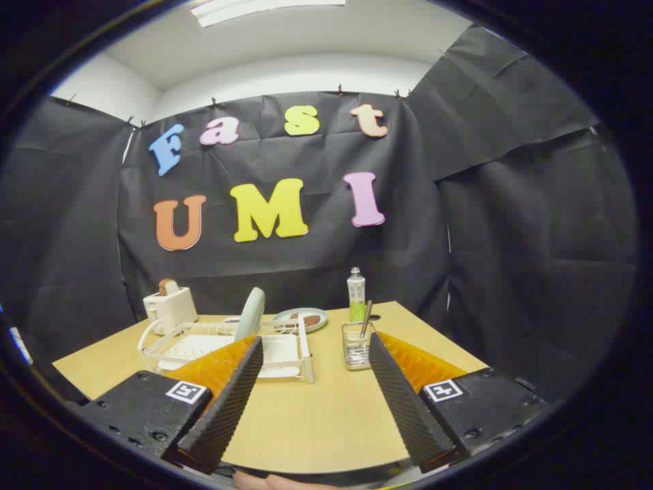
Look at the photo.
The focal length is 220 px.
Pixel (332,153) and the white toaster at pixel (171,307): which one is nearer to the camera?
The white toaster at pixel (171,307) is closer to the camera.
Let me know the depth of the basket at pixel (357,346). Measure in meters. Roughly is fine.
I'd say 0.46 m.
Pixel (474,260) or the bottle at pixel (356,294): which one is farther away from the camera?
The farther one is pixel (474,260).
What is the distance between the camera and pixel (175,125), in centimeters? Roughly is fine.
88 cm.
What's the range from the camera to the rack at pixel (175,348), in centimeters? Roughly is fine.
Roughly 44 cm from the viewpoint.
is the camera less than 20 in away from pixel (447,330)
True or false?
false
